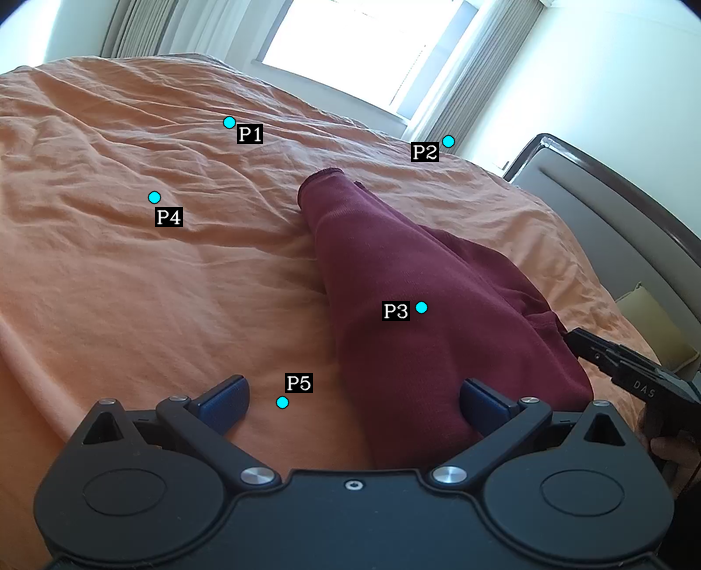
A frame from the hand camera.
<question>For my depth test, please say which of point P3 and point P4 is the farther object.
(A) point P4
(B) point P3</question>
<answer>(A) point P4</answer>
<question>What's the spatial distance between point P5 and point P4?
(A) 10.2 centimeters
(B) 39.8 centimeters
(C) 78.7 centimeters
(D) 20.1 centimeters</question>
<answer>(D) 20.1 centimeters</answer>
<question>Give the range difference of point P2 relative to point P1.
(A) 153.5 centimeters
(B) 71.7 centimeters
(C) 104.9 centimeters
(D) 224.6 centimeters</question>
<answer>(D) 224.6 centimeters</answer>
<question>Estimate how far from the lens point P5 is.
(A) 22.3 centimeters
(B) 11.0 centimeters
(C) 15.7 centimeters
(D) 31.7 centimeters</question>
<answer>(C) 15.7 centimeters</answer>
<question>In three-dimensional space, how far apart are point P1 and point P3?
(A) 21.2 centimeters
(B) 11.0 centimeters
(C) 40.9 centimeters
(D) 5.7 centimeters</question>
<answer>(C) 40.9 centimeters</answer>
